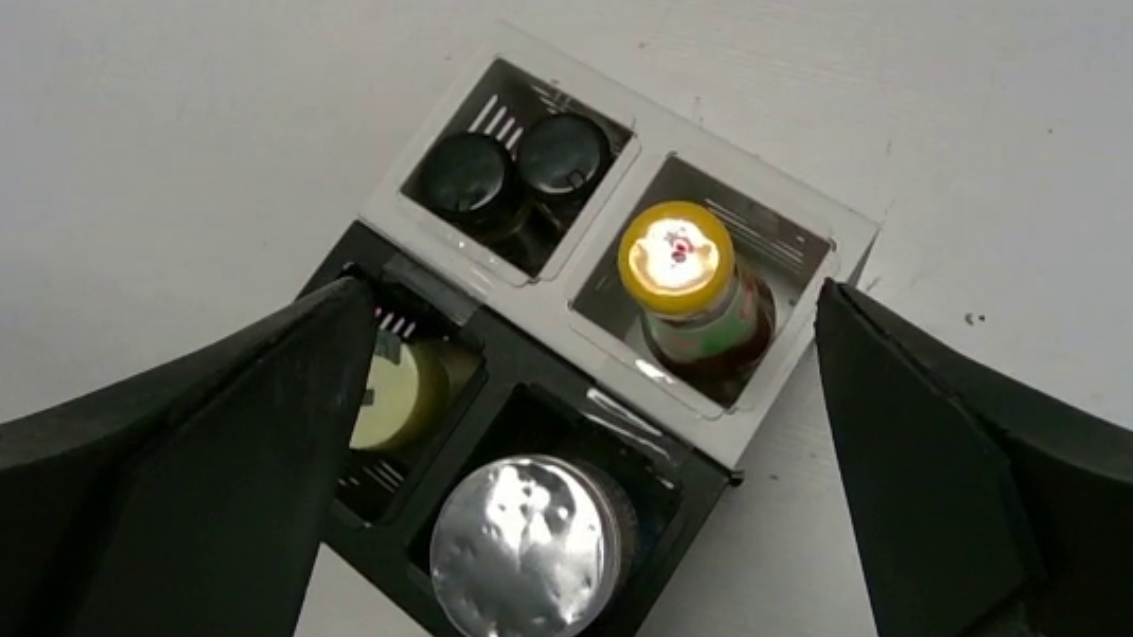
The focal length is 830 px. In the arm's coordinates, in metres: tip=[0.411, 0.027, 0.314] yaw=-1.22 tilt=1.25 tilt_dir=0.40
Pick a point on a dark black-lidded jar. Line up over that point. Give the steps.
Dark black-lidded jar: at (566, 153)
Spot straight below the gripper: (688, 412)
Gap right in the image ~ -0.048 m
Gap up in the image ~ 0.105 m
Image right, in the arm's axes = (cos(yaw), sin(yaw)) = (cos(-1.22), sin(-1.22)) = (0.344, -0.939)
Image up, in the arm's axes = (-sin(yaw), cos(yaw)) = (0.939, 0.344)
Move = gap right * image right + gap up * image up = -0.048 * (0.344, -0.939) + 0.105 * (0.939, 0.344) = (0.082, 0.081) m
Goal = tip + move = (0.411, 0.027) + (0.082, 0.081) = (0.493, 0.108) m
Length of the move = sqrt(0.082**2 + 0.081**2) = 0.115 m
Lined up before moving (within 0.02 m)? 0.115 >= 0.02, so no
